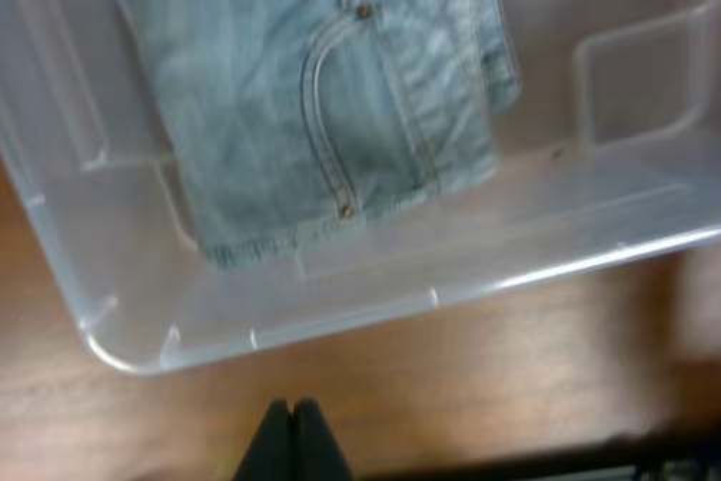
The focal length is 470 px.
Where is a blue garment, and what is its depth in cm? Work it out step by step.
Location: (328, 98)
Edge pixels: (171, 138), (503, 31)
Apparent size = sqrt((503 - 171)^2 + (138 - 31)^2) = 349 px
Physical size ≈ 20.8 cm
Distance = focal length * physical size / apparent size = 470 * 20.8 / 349 = 28.0 cm
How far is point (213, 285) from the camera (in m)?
0.33
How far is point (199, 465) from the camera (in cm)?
38.8
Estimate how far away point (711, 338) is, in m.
0.36
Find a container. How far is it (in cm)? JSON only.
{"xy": [623, 185], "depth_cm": 30.9}
